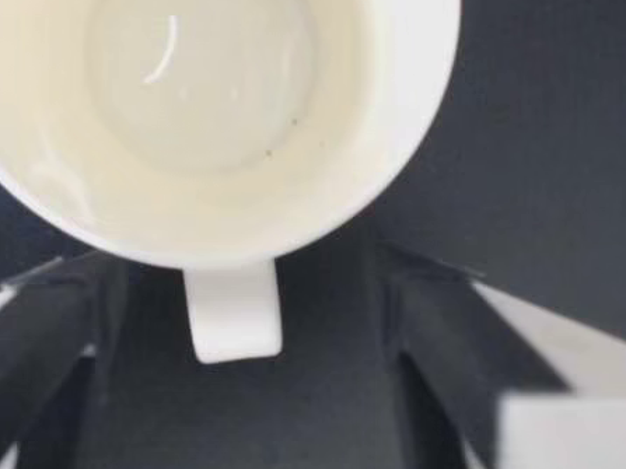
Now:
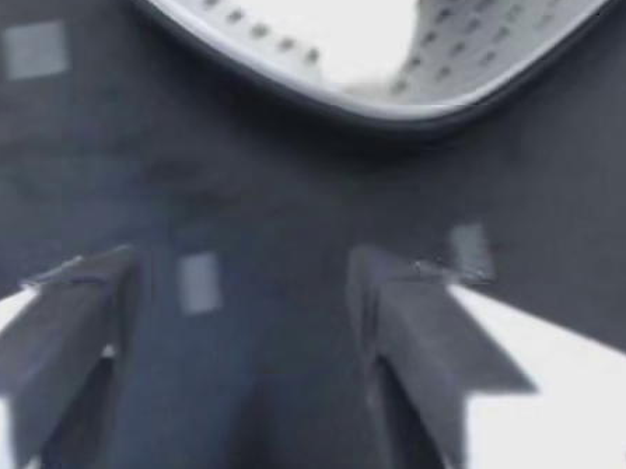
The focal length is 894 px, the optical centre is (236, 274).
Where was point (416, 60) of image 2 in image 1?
out of view
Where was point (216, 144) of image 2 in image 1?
out of view
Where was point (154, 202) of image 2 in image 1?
out of view
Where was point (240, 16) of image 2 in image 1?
out of view
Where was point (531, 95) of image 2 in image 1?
out of view
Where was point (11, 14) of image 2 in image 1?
out of view
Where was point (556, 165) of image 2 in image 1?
out of view
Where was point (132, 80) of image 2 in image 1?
out of view
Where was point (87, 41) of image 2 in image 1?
out of view
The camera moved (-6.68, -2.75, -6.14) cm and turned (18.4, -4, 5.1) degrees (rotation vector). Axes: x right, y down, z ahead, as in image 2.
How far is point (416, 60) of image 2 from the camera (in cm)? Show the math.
Same point in image 1: out of view, so can't triangulate
Depth ≈ 27.1 cm
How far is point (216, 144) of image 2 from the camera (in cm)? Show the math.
Same point in image 1: out of view, so can't triangulate
Depth ≈ 30.2 cm
